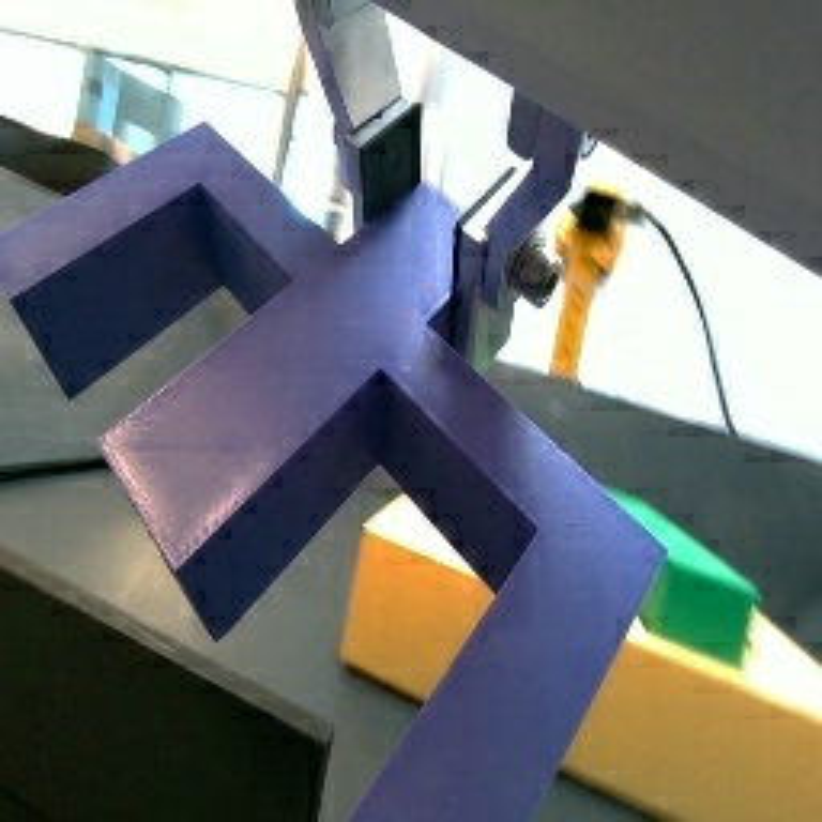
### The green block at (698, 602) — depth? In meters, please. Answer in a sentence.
The green block at (698, 602) has a depth from the camera of 0.219 meters.

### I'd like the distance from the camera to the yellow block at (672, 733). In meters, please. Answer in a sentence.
The yellow block at (672, 733) appears at a camera distance of 0.209 meters.

